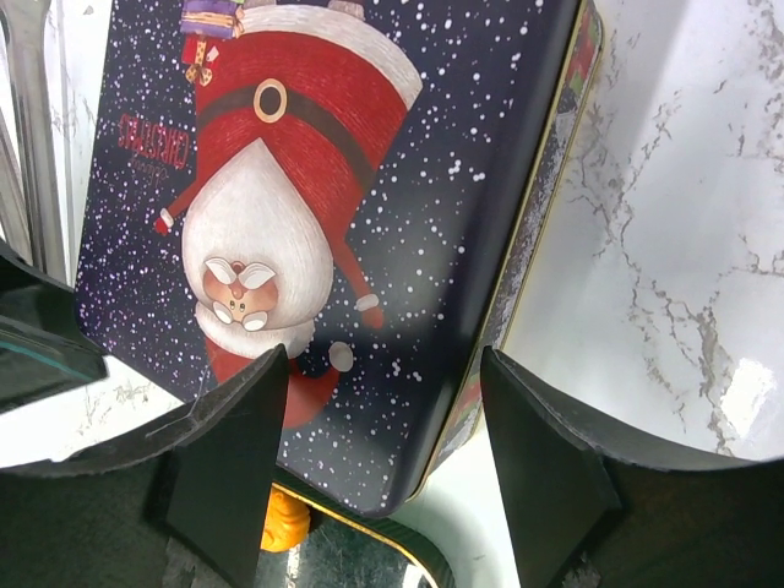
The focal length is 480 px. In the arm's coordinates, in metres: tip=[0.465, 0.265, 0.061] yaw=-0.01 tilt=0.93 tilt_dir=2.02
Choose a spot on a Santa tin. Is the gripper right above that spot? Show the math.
Santa tin: at (311, 170)
Going straight down, the gripper lands at: (383, 362)
Error right in the picture: about -0.015 m
Error up in the picture: about 0.058 m
Picture right, in the arm's axes = (cos(yaw), sin(yaw)) = (cos(-0.01), sin(-0.01)) = (1.000, -0.010)
Picture up, in the arm's axes = (-sin(yaw), cos(yaw)) = (0.010, 1.000)
Move = error right * picture right + error up * picture up = -0.015 * (1.000, -0.010) + 0.058 * (0.010, 1.000) = (-0.014, 0.058) m
Target = tip + move = (0.465, 0.265) + (-0.014, 0.058) = (0.451, 0.323) m
Distance to move = sqrt((-0.014)^2 + 0.058^2) = 0.060 m
Lined up (within 0.02 m)? 0.060 >= 0.02, so no
